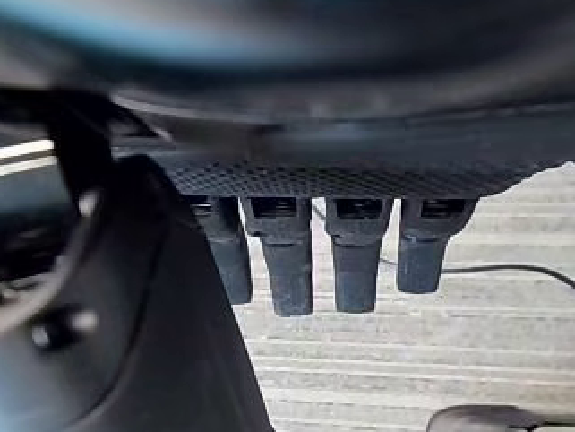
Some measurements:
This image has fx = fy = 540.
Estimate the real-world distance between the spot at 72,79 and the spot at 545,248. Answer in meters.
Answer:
0.601 meters
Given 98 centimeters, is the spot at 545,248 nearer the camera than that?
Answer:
yep
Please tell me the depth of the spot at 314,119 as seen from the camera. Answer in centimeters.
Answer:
6.5 centimeters
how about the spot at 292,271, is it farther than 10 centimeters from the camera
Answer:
yep
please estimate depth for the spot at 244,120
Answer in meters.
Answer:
0.065 meters
